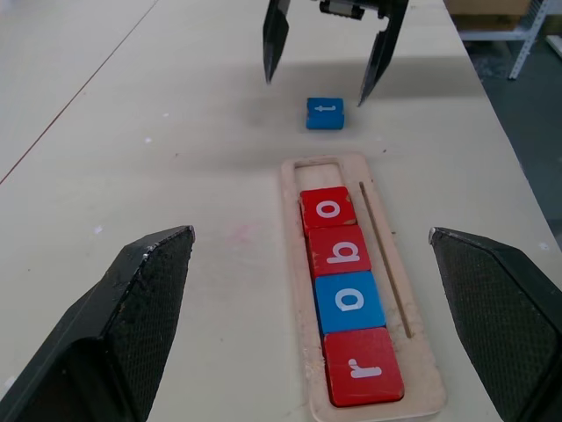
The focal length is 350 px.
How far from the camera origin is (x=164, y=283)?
0.078 meters

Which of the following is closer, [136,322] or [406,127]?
[136,322]

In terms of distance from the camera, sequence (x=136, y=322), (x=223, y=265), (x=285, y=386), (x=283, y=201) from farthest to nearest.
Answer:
1. (x=283, y=201)
2. (x=223, y=265)
3. (x=285, y=386)
4. (x=136, y=322)

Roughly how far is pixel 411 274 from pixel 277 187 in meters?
0.096

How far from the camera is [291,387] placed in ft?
0.486

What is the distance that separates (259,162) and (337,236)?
82 millimetres

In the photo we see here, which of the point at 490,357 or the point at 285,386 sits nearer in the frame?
the point at 490,357

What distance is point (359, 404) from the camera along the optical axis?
0.464ft

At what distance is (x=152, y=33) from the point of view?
0.371 metres

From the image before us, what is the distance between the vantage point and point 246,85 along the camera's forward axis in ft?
0.983

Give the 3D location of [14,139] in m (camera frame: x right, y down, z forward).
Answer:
(-0.208, -0.058, 0.263)

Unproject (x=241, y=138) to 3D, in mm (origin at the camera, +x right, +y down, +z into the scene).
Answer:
(-30, -56, 256)

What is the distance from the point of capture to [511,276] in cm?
6.8

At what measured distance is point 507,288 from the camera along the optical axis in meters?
0.069

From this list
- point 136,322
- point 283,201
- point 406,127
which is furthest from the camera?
point 406,127

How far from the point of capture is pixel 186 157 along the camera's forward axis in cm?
24.4

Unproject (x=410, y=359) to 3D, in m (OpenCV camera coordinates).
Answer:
(0.057, 0.065, 0.152)

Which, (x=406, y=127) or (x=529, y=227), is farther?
(x=406, y=127)

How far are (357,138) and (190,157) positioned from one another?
12.2cm

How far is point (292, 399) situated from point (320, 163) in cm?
14.6

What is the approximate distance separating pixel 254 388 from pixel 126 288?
10.5 cm

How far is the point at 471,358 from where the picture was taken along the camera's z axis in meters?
0.082

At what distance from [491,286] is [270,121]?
21.9 cm
